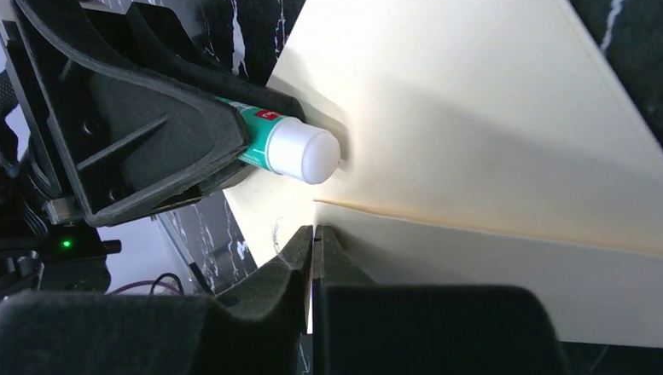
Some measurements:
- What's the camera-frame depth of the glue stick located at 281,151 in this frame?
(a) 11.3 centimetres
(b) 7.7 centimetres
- (a)
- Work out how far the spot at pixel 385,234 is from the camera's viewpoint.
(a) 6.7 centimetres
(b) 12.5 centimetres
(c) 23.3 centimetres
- (b)
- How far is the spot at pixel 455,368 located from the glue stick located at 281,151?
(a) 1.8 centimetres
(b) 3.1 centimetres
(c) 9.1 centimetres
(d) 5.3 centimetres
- (c)
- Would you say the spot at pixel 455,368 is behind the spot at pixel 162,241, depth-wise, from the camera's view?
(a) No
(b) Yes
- (a)
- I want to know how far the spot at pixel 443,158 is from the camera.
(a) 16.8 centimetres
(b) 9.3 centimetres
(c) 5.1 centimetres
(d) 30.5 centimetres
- (b)
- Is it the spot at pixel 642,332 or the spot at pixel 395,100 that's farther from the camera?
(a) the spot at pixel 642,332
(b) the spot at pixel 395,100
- (b)
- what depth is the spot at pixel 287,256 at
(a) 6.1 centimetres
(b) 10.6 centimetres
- (b)
